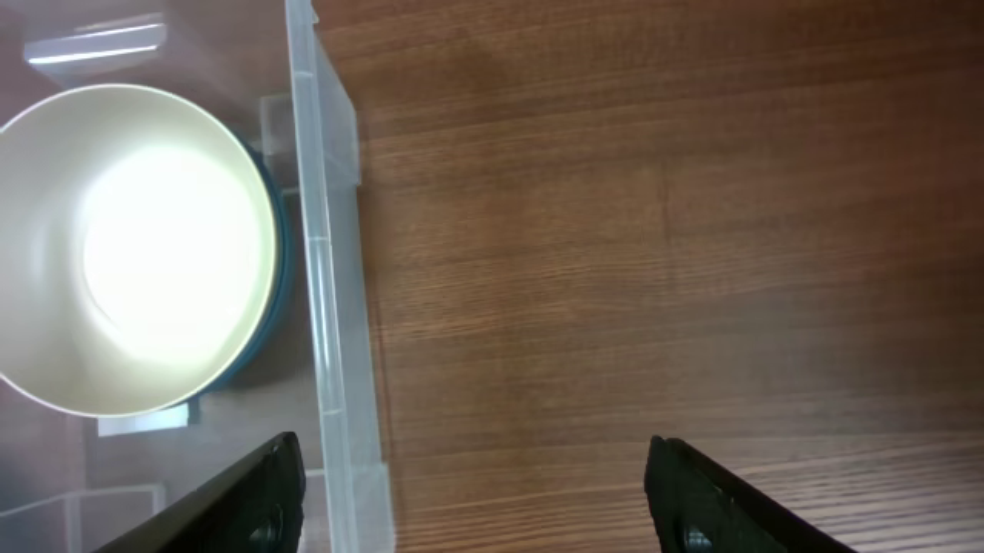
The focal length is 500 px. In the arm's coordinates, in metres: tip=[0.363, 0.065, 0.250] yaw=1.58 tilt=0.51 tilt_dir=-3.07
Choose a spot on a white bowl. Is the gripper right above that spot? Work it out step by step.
White bowl: pixel (139, 220)
Going straight down, the gripper lands at: (500, 354)
Offset right in the image ≈ -0.258 m
Offset up in the image ≈ 0.091 m
Image right, in the arm's axes = (cos(yaw), sin(yaw)) = (cos(1.58), sin(1.58)) = (-0.009, 1.000)
Image up, in the arm's axes = (-sin(yaw), cos(yaw)) = (-1.000, -0.009)
Move = offset right × image right + offset up × image up = -0.258 × (-0.009, 1.000) + 0.091 × (-1.000, -0.009) = (-0.089, -0.259) m
Goal = tip + move = (0.363, 0.065) + (-0.089, -0.259) = (0.274, -0.194) m
Distance to move = √((-0.089)² + (-0.259)²) = 0.274 m
Lined up (within 0.02 m)? 0.274 ≥ 0.02, so no
